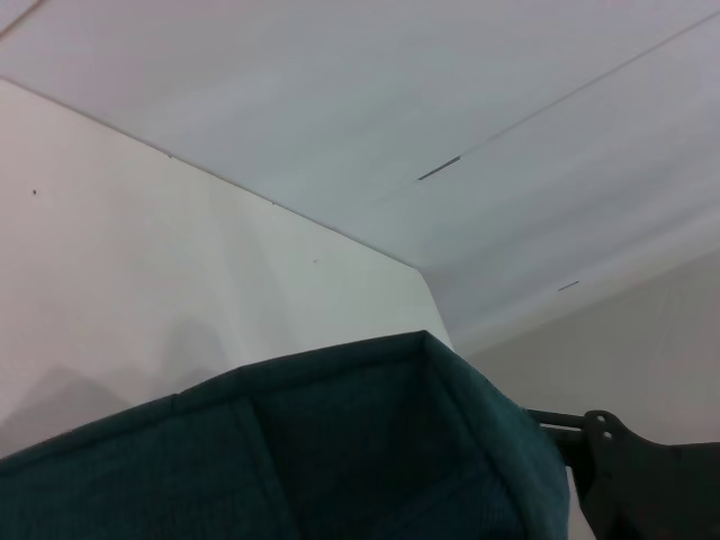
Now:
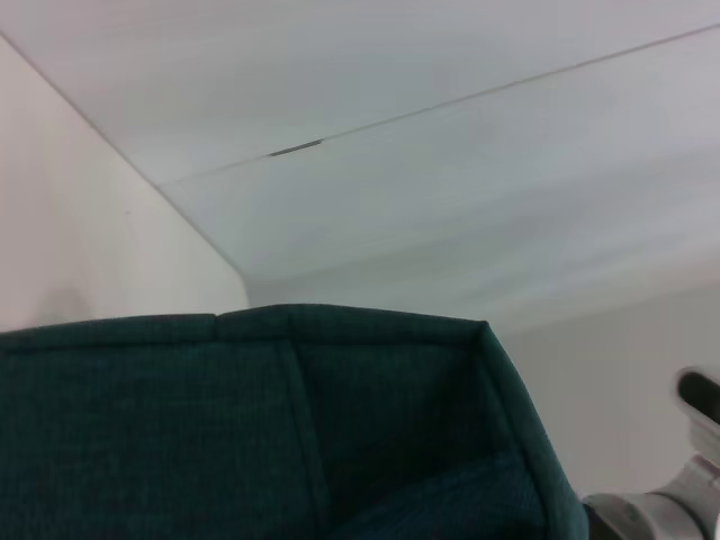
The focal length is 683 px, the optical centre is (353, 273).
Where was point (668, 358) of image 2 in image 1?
out of view
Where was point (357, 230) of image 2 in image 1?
[515, 210]
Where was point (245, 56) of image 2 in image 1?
[378, 122]
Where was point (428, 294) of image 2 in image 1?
[607, 241]
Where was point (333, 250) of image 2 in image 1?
[498, 231]
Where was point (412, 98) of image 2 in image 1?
[533, 102]
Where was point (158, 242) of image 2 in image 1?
[344, 274]
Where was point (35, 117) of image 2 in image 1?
[235, 219]
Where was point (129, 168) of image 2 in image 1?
[309, 221]
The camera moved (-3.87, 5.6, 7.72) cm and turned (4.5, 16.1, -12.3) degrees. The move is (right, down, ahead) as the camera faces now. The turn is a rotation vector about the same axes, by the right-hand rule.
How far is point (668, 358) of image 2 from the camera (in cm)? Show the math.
Match in image 1: out of view, so can't triangulate
Estimated depth ≈ 151.2 cm
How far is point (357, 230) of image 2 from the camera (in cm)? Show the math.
Match in image 1: (515, 210)
Lens distortion: small
With the camera's turn undone = (515, 210) rotated by (-4.5, -16.1, 12.3) degrees = (325, 279)
Parallax in y = 279 - 230 = 49 px
Pixels from centre = 279 - 273 = 6 px
Depth = (focal length × move down - pixels from centre × move ahead) / parallax = (683 × 5.6 - 6 × 7.72) / 49 = (3824.8 - 46.32) / 49 = 3778.48 / 49 = 77.1 cm
